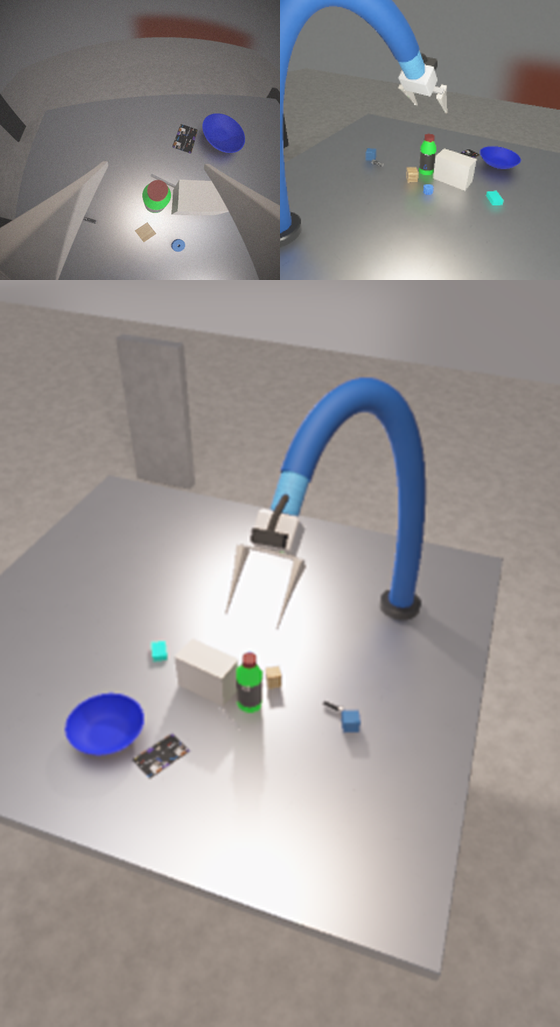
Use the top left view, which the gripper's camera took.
What's the distance from my viewpoint to the bottle seen at (156, 194)?
(A) 19.0 centimetres
(B) 39.3 centimetres
A
I'm trying to figure out how much farther back the card seen at (185, 139) is than the bolt seen at (90, 220). Any idea?
(A) 6.8 centimetres
(B) 11.3 centimetres
B
The point at (94, 240) closer than the bowl seen at (223, 133)?
(A) Yes
(B) No
A
How far back from the lens is the point at (211, 78)?
(A) 45.5 centimetres
(B) 21.0 centimetres
(C) 214.9 centimetres
(D) 98.9 centimetres
C
